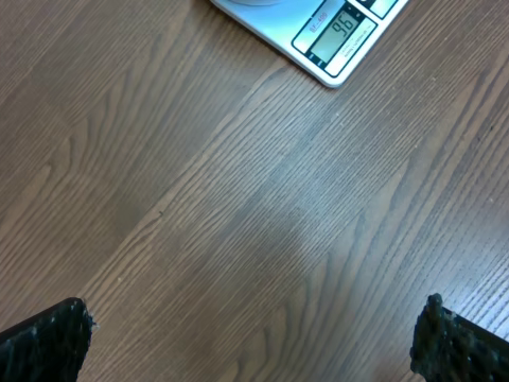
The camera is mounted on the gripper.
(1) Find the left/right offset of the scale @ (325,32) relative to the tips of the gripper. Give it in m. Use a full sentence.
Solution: Taken left-right from the claw, the scale is located 0.066 metres right.
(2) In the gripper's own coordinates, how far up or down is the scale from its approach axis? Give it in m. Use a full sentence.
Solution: Relative to where the jaws point in the wrist view, the scale is 0.065 metres up.
